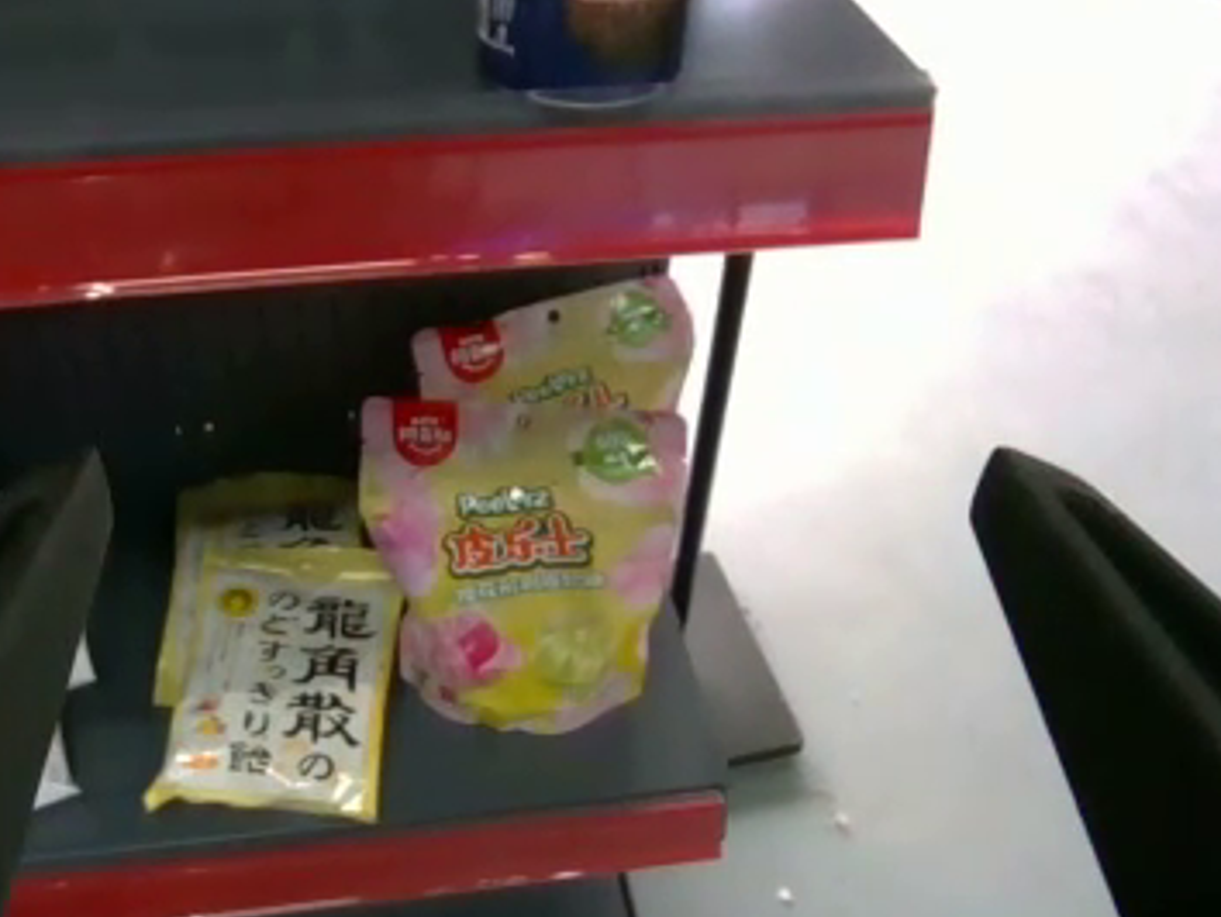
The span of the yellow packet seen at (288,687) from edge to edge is 12 centimeters.
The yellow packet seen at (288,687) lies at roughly 70 centimeters from the camera.
